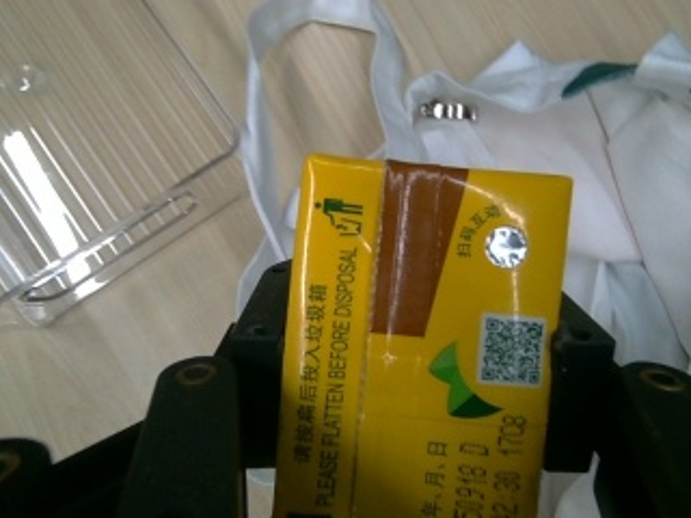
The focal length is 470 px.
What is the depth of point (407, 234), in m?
0.072
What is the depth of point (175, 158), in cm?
27.6
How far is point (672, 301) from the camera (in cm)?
24.8
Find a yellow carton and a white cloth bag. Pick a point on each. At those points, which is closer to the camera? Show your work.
Yellow carton: at (428, 253), depth: about 7.2 cm
White cloth bag: at (683, 150), depth: about 22.4 cm
Depths: 7.2 < 22.4
Answer: yellow carton
